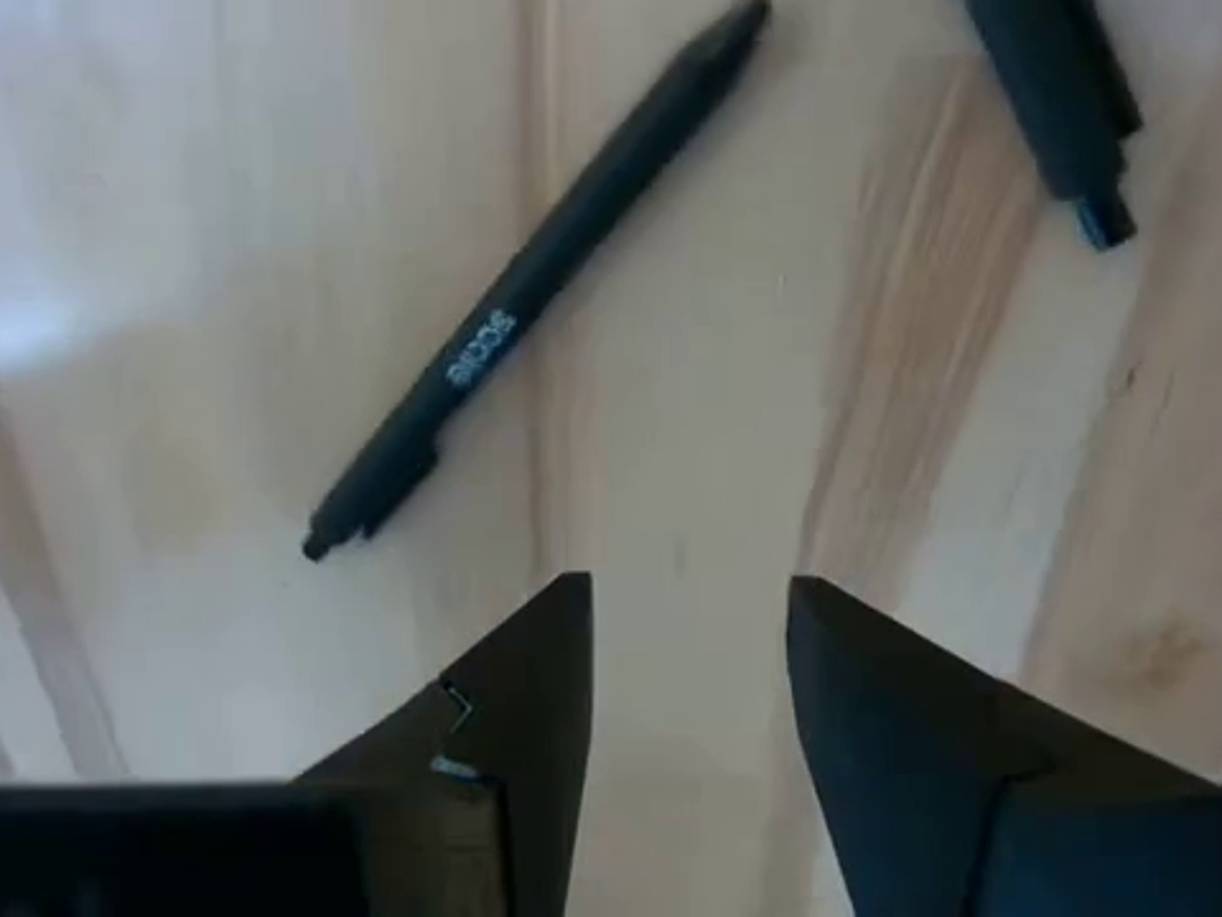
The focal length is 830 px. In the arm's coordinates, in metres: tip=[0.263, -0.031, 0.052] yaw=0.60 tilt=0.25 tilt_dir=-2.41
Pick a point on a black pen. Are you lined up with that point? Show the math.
Black pen: pixel (395, 459)
Going straight down, the gripper lands at: (748, 436)
Gap right in the image ≈ -0.077 m
Gap up in the image ≈ -0.010 m
Image right, in the arm's axes = (cos(yaw), sin(yaw)) = (cos(0.60), sin(0.60)) = (0.825, 0.565)
Image up, in the arm's axes = (-sin(yaw), cos(yaw)) = (-0.565, 0.825)
Move = gap right × image right + gap up × image up = -0.077 × (0.825, 0.565) + (-0.010) × (-0.565, 0.825) = (-0.058, -0.052) m
Target = tip + move = (0.263, -0.031) + (-0.058, -0.052) = (0.205, -0.083) m
Length of the move = √((-0.058)² + (-0.052)²) = 0.078 m
Lined up (within 0.02 m)? 0.078 ≥ 0.02, so no
